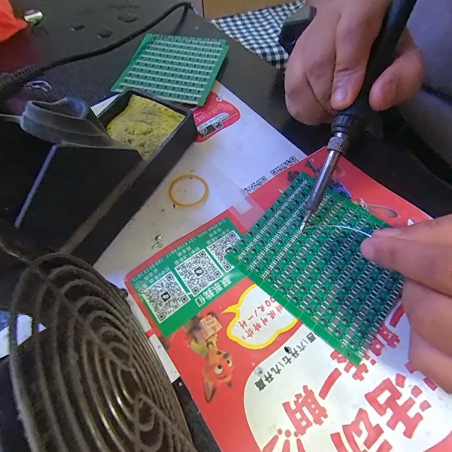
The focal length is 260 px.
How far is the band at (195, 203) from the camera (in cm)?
20.7
